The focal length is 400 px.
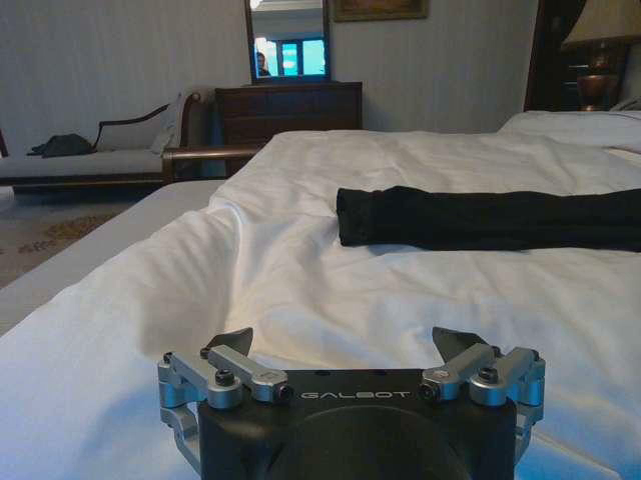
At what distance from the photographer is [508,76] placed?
3504 millimetres

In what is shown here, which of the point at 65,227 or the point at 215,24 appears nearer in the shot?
the point at 65,227

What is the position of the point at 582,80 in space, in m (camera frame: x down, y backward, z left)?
(-0.999, -2.367, -1.568)

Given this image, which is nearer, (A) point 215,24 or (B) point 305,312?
(B) point 305,312

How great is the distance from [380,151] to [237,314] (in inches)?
33.20

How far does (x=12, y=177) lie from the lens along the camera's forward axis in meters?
3.014

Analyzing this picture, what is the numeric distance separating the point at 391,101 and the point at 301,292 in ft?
11.536

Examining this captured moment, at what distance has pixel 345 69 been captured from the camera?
3.459m

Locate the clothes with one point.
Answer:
[481,218]

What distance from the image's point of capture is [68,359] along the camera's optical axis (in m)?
0.265

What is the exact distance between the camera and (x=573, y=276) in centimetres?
38.0

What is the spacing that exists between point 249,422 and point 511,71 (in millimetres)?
4100

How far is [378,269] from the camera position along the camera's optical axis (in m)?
0.411

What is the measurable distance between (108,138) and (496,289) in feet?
12.727

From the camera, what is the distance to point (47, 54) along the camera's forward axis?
335.2 centimetres

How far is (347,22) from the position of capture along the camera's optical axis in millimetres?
3331

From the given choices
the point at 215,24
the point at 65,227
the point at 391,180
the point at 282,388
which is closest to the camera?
the point at 282,388

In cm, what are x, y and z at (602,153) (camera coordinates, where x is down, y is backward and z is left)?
(-22.2, -94.2, -67.2)
